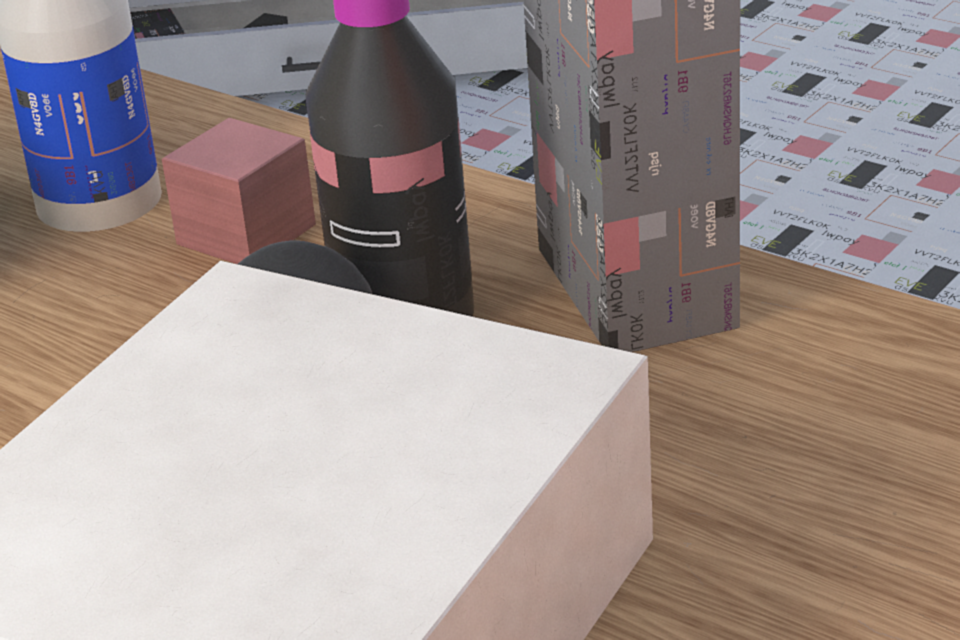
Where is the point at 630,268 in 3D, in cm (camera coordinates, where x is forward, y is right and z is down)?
(80.7, 6.1, -2.1)

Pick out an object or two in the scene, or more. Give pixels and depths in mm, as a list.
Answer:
- bottle [391,158]: 794 mm

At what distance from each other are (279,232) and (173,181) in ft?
0.176

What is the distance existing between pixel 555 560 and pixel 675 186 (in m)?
0.207

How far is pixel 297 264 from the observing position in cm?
78.0

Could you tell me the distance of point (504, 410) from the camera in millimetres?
659

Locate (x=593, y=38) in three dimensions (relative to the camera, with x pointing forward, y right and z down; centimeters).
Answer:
(75.3, 4.3, -10.6)

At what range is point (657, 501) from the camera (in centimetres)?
74.4

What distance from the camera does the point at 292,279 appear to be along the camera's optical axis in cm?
74.0

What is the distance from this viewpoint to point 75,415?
67.4 cm

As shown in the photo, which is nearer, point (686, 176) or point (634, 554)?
point (634, 554)

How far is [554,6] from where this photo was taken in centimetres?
79.6

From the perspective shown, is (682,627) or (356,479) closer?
(356,479)

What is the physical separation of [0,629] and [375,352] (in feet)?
0.564

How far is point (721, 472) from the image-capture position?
75.6 centimetres

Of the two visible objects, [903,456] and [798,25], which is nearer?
[903,456]

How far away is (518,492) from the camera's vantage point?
0.621m

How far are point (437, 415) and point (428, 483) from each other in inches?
1.46
